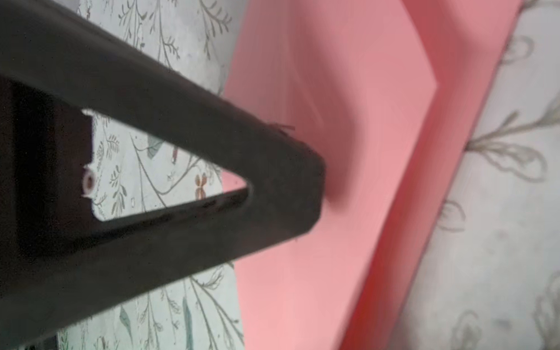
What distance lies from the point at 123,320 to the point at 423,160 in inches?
8.24

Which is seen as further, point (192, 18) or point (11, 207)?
point (192, 18)

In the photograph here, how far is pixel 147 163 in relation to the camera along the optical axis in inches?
8.51

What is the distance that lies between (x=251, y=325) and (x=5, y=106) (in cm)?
8.9

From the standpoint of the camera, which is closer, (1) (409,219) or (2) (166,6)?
(1) (409,219)

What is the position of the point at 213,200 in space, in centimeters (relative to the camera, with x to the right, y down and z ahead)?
(-1.4, 0.5, 8.5)

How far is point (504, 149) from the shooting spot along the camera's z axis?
0.221 feet

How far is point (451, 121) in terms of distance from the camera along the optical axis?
0.245 ft

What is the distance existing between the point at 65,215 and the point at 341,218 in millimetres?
66

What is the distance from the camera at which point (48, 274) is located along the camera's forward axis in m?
0.066

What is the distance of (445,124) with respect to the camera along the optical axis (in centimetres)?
7.6

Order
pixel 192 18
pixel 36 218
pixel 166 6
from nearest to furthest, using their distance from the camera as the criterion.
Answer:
pixel 36 218 → pixel 192 18 → pixel 166 6

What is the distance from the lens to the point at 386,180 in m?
0.086

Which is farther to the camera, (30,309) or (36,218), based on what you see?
(36,218)

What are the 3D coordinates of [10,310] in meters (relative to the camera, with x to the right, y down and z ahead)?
(-0.043, 0.021, 0.064)

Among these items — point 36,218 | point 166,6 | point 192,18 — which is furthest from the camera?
point 166,6

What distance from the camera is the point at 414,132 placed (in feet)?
0.266

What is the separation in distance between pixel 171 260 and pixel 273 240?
1.9cm

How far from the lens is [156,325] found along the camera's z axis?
0.620ft

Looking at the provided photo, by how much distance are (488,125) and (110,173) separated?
0.835 feet

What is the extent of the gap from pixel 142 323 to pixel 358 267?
155mm

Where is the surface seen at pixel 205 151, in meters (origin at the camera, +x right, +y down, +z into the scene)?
(-0.013, -0.004, 0.067)

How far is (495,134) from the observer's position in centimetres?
6.9
